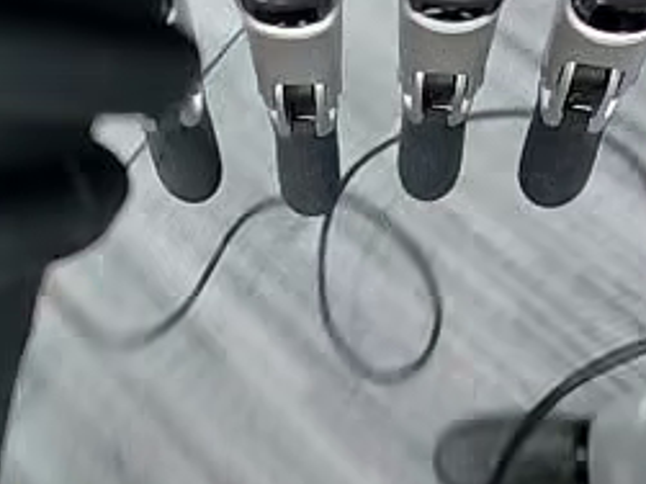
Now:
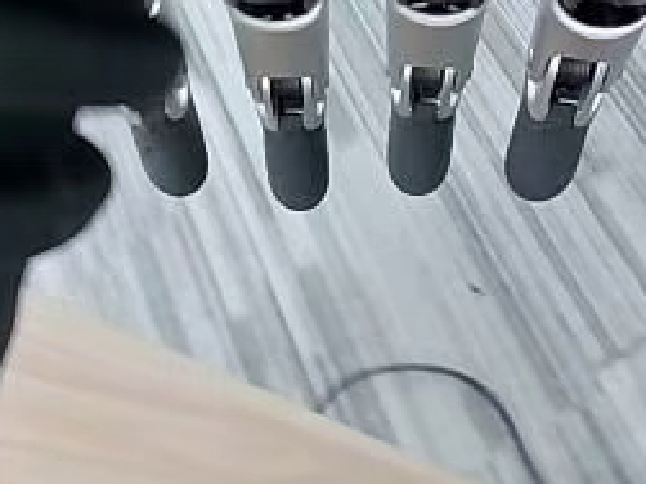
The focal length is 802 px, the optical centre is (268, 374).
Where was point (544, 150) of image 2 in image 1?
on the gripper
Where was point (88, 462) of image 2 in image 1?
out of view
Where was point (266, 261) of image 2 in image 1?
out of view
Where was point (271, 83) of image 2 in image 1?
on the gripper
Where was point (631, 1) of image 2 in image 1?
on the gripper
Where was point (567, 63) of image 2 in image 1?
on the gripper
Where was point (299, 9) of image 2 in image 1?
on the gripper
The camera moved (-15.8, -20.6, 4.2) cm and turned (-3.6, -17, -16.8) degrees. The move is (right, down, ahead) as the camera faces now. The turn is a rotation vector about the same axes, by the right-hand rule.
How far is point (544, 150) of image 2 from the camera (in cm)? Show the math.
In image 1: it moves with the camera, so can't triangulate
Depth by eye ≈ 16.8 cm
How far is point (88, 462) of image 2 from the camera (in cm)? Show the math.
In image 1: out of view, so can't triangulate
Depth by eye ≈ 33.7 cm
